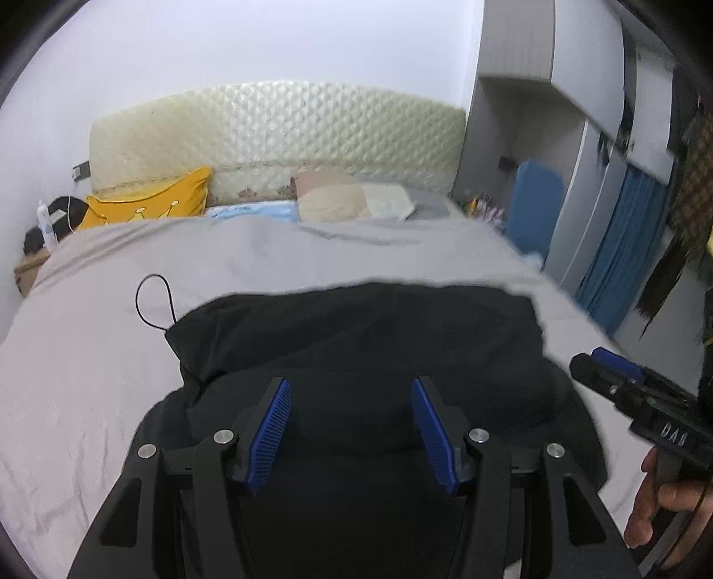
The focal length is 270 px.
Q: Compute the depth of pixel 163,151 in camera coordinates. Use centimeters. Reply in plain English.
A: In this image, the depth of pixel 163,151 is roughly 76.4 centimetres.
Q: If I'm looking through this camera, how far away is pixel 553,314? Use centimeters. Reply in plain English.
A: The image puts pixel 553,314 at a depth of 60.2 centimetres.
Q: What is the depth value of pixel 186,307? Use centimeters. Reply in plain English.
A: Pixel 186,307 is at a depth of 45.4 centimetres.
Q: How far apart are pixel 186,307 and pixel 270,151 in real space, point to point? Use centimeters. Reply in plain English.
A: The distance of pixel 186,307 from pixel 270,151 is about 79.0 centimetres.
Q: What distance separates pixel 424,162 from pixel 319,114? Use centimeters. Reply in plain English.
A: Pixel 319,114 lies at a distance from pixel 424,162 of about 52.2 centimetres.
Q: What's the depth to pixel 424,162? Use centimeters. Reply in plain English.
A: The camera sees pixel 424,162 at a depth of 110.0 centimetres.
Q: How far is pixel 319,114 from me, looking through this camera? Use centimeters. Reply in plain English.
A: The z-distance from the camera to pixel 319,114 is 88.0 centimetres.
